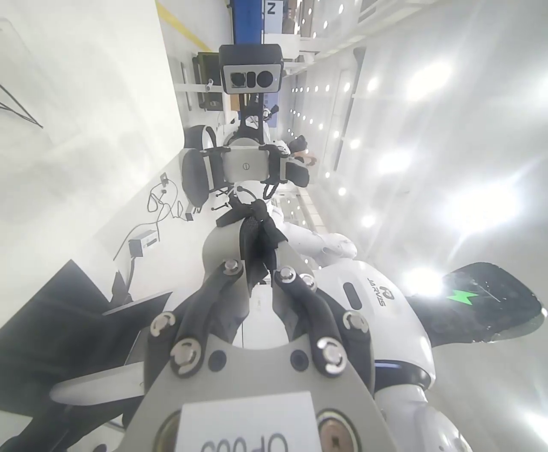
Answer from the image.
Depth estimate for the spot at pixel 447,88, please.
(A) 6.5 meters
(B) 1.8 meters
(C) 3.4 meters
(C) 3.4 meters
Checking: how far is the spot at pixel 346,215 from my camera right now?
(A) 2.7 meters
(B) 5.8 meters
(B) 5.8 meters
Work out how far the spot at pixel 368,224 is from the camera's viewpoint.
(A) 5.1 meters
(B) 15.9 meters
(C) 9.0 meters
(A) 5.1 meters
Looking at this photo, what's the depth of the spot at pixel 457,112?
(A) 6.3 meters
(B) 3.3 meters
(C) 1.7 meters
(B) 3.3 meters
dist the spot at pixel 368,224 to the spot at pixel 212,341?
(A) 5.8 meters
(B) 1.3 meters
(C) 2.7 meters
(A) 5.8 meters
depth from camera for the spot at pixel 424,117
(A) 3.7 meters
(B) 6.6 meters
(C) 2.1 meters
(A) 3.7 meters
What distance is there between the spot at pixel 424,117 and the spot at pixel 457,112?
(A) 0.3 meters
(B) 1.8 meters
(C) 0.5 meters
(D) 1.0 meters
(C) 0.5 meters
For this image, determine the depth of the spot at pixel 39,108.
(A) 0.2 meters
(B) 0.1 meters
(A) 0.2 meters
